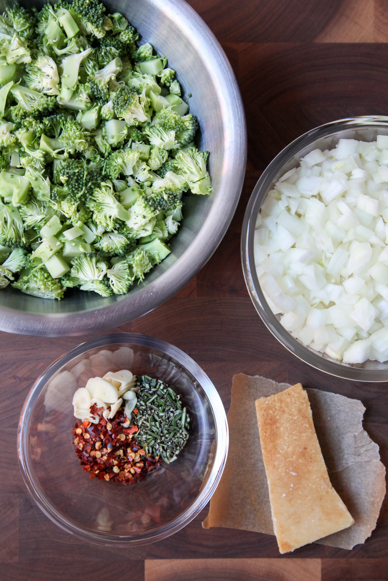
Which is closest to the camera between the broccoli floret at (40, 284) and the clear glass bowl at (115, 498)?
The broccoli floret.
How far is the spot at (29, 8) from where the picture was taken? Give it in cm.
Approximately 32.5 centimetres.
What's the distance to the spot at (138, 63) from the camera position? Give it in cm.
Approximately 33.1 centimetres.
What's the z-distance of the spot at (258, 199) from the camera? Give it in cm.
Approximately 34.2 centimetres.
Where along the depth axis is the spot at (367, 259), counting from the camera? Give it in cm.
Approximately 33.6 centimetres.
